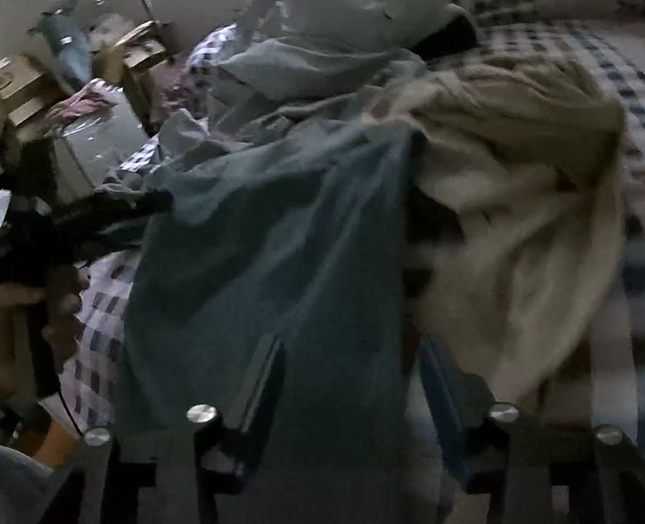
range to the spot at pixel <97, 86> = 119.1cm.
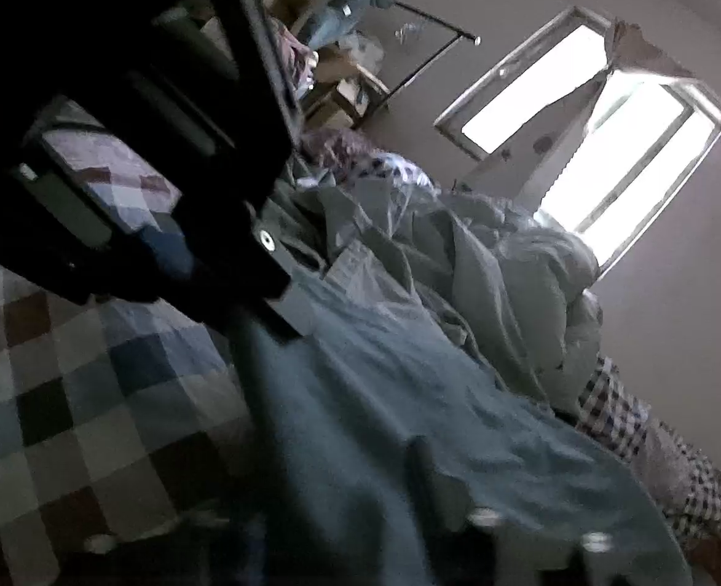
range to the spot at pixel <392, 48> = 157.1cm.
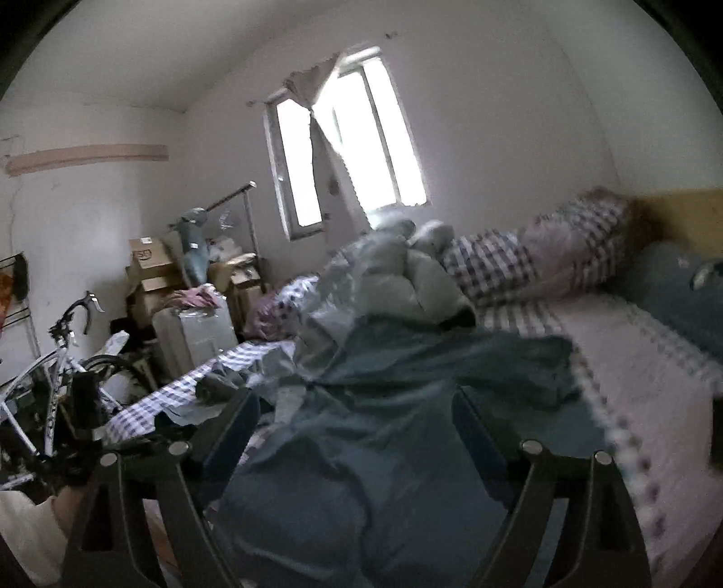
range to the spot at pixel <586, 268> = 74.2cm.
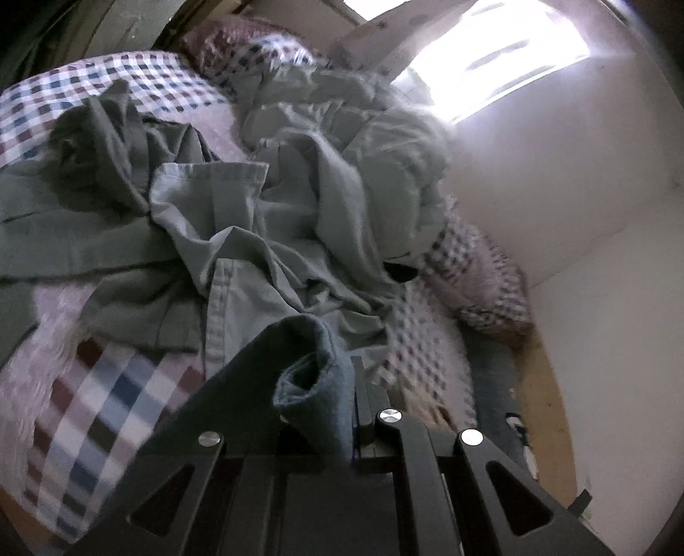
range to the spot at pixel <469, 282> = 93.9cm.
